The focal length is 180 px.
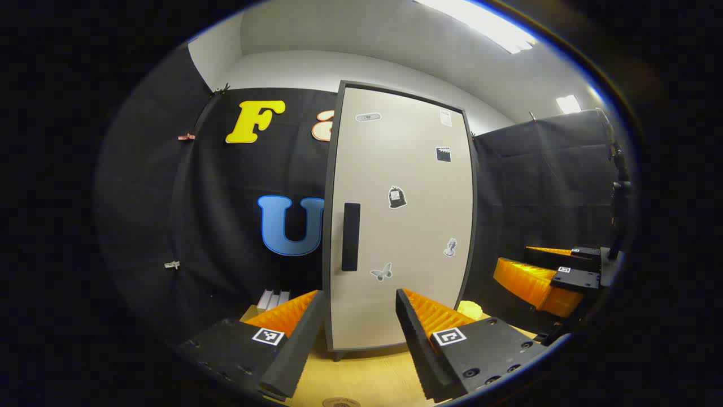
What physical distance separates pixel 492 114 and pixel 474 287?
5.294 ft

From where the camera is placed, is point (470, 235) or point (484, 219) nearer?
point (470, 235)

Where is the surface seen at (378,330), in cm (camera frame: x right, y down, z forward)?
(4.8, 36.2, 35.6)

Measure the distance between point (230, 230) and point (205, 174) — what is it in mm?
355

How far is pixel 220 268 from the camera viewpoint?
0.64 m

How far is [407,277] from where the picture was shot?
0.38 meters

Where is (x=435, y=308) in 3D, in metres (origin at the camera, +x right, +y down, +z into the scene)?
(0.057, 0.087, 0.106)

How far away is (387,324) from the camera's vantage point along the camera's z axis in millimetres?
361

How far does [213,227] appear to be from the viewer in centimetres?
65.3

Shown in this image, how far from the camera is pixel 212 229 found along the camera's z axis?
25.64 inches

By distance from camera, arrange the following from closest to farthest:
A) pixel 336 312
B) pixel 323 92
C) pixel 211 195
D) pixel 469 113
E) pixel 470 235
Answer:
pixel 336 312 → pixel 470 235 → pixel 211 195 → pixel 323 92 → pixel 469 113

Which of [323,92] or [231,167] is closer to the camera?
[231,167]

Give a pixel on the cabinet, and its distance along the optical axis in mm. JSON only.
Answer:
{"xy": [395, 226], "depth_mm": 381}

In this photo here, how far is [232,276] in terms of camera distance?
0.66 metres

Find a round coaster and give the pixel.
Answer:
(340, 402)

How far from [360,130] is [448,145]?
0.23 meters

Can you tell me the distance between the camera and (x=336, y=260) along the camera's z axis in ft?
1.17

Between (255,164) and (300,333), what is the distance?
0.88 m

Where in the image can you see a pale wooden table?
(361, 378)

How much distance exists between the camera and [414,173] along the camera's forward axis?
0.40 meters
